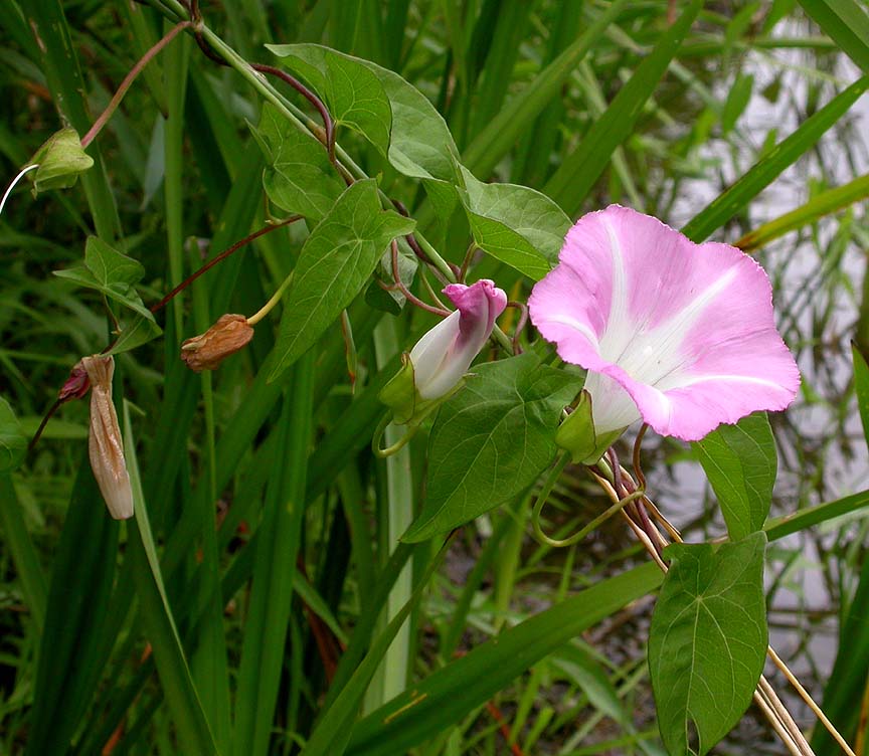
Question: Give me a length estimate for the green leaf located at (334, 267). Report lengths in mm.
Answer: 47

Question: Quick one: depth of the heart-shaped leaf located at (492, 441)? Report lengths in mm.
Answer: 325

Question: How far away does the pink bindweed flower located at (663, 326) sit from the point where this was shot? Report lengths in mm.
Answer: 331

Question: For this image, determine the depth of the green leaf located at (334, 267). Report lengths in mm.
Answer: 330

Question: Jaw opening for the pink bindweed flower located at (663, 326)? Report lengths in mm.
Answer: 57

